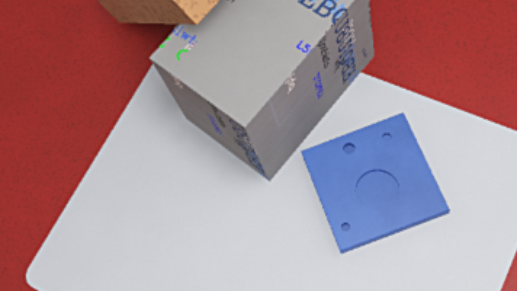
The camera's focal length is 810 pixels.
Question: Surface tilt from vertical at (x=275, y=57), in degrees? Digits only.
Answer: 90

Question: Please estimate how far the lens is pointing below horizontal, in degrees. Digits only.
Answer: 66

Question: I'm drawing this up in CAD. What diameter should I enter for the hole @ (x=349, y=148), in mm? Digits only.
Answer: 9

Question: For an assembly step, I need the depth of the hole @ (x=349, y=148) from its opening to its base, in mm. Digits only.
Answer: 6

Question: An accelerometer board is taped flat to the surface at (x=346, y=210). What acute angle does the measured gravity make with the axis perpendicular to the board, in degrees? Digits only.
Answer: 0

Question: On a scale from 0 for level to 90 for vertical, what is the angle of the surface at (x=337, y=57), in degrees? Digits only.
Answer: 90

